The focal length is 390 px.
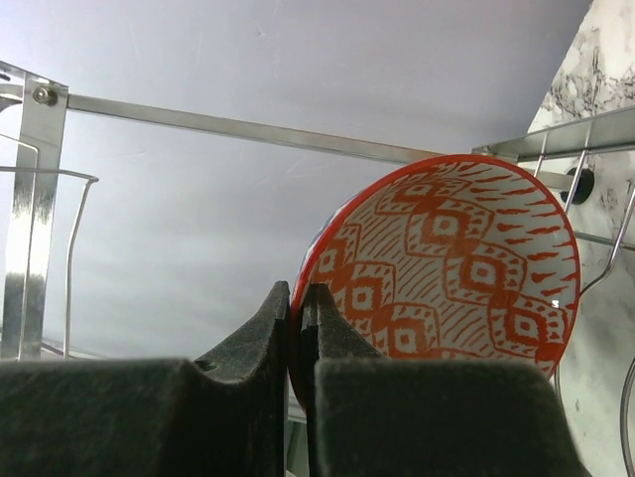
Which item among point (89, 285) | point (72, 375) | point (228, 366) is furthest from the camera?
point (89, 285)

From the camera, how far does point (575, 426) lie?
21.0 cm

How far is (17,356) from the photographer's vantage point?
0.268 metres

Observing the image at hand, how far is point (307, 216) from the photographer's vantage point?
18.98 inches

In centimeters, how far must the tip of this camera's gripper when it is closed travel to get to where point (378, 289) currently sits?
3.3

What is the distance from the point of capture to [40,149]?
253 millimetres

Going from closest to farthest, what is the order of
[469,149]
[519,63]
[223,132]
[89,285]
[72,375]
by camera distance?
[72,375] → [223,132] → [519,63] → [469,149] → [89,285]

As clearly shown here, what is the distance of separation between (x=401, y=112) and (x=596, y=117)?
0.268m

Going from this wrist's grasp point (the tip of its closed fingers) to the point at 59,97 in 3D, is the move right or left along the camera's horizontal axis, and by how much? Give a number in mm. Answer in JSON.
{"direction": "left", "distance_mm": 165}

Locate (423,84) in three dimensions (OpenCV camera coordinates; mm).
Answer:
(98, -146, 366)

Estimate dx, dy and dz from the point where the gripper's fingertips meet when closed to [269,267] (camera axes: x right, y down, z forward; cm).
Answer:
(-6.3, 2.0, 39.6)

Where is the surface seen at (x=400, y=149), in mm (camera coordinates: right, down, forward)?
(52, -58, 249)

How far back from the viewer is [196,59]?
37.9 cm

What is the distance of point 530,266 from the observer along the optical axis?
0.161 metres

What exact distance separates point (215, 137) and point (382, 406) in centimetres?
43.8

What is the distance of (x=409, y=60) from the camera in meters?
0.355

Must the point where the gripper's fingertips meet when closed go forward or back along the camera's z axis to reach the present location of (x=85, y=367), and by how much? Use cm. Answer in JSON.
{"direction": "back", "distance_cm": 11.5}

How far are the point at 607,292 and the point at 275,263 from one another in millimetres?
397

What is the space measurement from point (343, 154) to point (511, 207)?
13.4cm

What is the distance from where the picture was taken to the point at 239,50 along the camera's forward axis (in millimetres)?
369

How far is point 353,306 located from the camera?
15.6 cm

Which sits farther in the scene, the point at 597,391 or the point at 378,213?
the point at 597,391

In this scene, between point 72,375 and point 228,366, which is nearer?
point 72,375

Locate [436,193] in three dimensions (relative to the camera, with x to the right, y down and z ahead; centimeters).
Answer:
(4.4, -1.8, 14.8)

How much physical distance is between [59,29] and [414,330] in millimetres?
443

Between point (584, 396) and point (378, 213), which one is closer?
point (378, 213)
